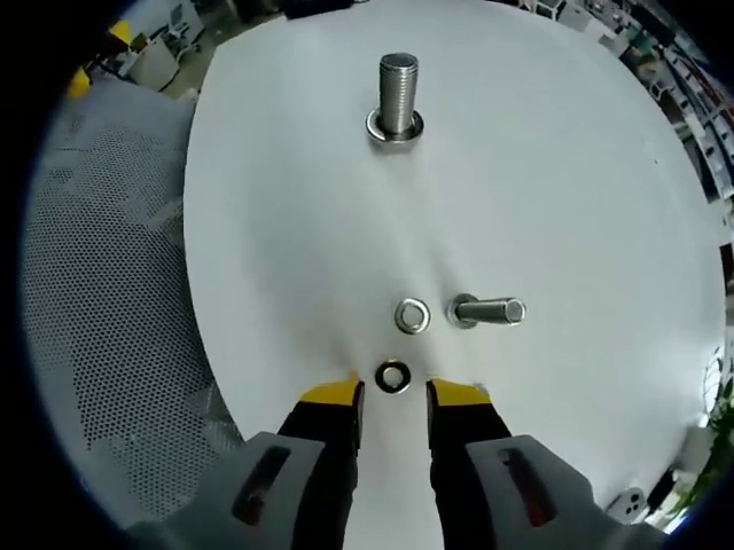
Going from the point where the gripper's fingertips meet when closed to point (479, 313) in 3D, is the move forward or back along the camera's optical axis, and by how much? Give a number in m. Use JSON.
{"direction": "back", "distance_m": 0.037}

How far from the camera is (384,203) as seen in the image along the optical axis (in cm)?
13.6

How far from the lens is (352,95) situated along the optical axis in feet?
0.49

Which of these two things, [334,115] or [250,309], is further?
[334,115]

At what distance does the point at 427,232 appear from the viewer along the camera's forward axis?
13.4 cm

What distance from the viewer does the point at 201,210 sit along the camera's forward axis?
0.445ft

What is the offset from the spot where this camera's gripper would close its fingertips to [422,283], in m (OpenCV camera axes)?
(0.008, -0.052, 0.002)

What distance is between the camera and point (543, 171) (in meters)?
0.14

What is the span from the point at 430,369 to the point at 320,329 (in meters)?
0.06

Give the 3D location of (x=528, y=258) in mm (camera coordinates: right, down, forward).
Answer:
(88, -11, 132)

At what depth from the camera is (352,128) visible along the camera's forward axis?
14.5 cm

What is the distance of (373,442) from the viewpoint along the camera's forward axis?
0.12 m

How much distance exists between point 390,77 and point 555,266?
147 millimetres

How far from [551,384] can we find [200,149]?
12.91 inches

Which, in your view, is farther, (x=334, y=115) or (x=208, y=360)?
(x=334, y=115)

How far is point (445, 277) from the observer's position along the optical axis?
5.12 inches

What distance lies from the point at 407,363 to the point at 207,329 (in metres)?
0.13

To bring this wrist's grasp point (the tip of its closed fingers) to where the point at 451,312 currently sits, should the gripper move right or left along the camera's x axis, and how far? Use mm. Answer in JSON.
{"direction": "right", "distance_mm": 23}

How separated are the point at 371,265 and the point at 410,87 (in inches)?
3.82

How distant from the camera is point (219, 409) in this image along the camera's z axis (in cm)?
12.1

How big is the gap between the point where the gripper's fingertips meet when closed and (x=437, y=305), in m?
0.04

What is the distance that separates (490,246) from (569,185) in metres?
0.10

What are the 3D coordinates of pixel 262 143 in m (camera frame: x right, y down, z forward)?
(-0.091, -0.098, 0.143)

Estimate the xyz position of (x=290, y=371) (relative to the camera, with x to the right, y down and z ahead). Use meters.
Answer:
(-0.053, 0.053, 0.121)
